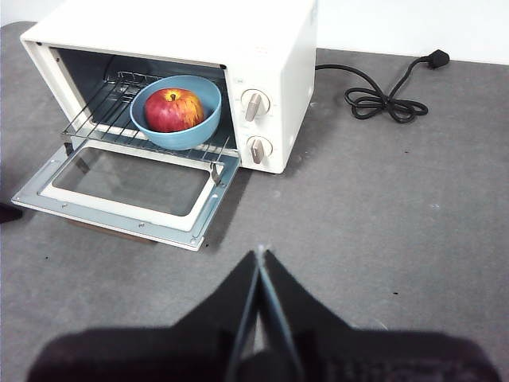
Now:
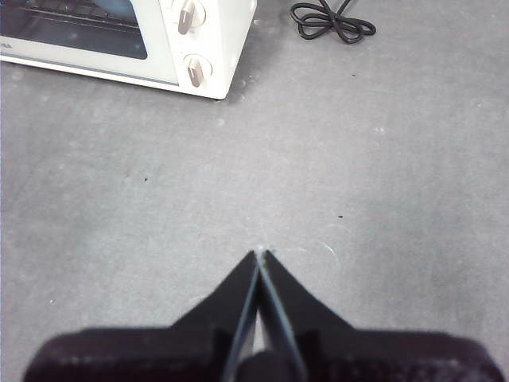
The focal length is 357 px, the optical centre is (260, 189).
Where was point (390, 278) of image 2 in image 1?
hidden
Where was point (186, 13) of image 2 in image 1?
[253, 104]
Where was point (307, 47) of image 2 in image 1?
[360, 126]
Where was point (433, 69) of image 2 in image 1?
[488, 147]
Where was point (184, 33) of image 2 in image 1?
[250, 120]
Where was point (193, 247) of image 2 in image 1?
hidden
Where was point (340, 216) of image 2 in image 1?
[395, 293]
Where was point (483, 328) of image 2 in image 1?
out of view
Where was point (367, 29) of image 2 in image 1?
[419, 110]
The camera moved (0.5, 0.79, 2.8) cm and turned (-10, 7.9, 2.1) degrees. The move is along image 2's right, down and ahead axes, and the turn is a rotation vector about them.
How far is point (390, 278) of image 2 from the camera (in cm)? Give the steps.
Match in image 1: hidden, so can't triangulate
Depth ≈ 40.2 cm
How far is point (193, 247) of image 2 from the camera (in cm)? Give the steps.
Match in image 1: hidden, so can't triangulate
Depth ≈ 41.2 cm
